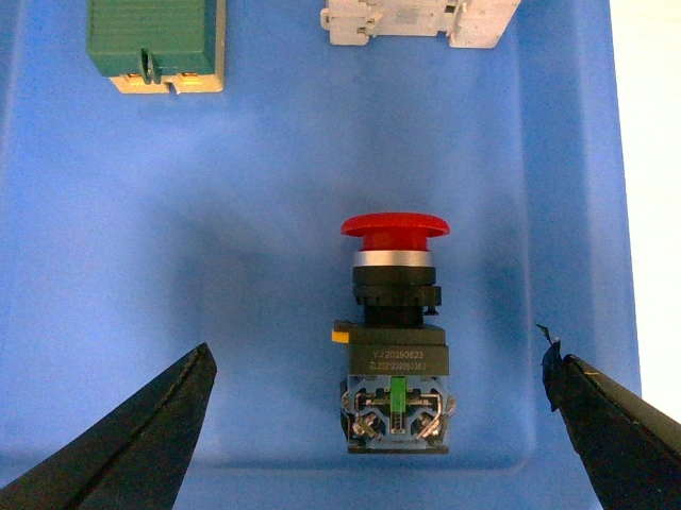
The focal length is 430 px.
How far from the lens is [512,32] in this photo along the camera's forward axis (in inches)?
7.26

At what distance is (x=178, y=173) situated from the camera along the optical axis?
0.175 metres

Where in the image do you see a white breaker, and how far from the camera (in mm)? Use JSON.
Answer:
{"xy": [420, 19], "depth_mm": 175}

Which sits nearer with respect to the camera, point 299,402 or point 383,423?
point 383,423

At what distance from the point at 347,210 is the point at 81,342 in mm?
117

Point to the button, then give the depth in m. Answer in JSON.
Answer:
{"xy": [394, 329], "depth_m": 0.134}

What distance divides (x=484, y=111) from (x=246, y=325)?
5.29 inches

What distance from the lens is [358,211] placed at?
0.172 metres

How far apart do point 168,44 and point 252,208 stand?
6.6 cm

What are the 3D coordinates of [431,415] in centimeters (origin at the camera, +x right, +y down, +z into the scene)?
(2.8, 4.8, 13.1)

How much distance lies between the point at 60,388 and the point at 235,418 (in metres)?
0.070

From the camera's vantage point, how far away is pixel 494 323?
0.167m

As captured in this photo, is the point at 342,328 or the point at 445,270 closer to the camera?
the point at 342,328

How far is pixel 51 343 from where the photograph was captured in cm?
16.5

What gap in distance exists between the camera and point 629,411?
3.09 inches

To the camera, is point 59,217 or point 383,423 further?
point 59,217

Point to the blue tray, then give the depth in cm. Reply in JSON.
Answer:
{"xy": [213, 266], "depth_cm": 17.0}

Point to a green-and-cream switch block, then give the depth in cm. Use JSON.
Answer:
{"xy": [154, 43], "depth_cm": 15.0}

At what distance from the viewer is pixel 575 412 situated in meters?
0.092

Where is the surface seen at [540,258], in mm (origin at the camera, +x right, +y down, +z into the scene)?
(78, -1, 166)

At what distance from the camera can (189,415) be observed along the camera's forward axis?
0.290 ft
